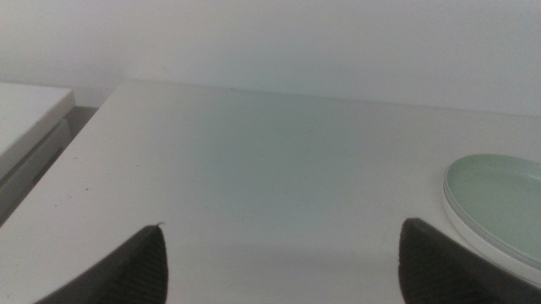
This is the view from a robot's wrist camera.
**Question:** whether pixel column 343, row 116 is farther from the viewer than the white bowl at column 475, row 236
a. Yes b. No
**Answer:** a. Yes

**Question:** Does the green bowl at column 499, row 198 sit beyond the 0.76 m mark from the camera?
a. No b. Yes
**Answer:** a. No

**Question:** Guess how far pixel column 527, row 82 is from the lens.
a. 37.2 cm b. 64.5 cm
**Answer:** b. 64.5 cm

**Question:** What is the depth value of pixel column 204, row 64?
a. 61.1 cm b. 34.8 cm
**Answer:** a. 61.1 cm

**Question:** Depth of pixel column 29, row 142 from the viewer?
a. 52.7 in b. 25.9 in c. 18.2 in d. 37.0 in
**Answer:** c. 18.2 in

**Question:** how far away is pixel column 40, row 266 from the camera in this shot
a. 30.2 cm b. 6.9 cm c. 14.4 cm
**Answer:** a. 30.2 cm

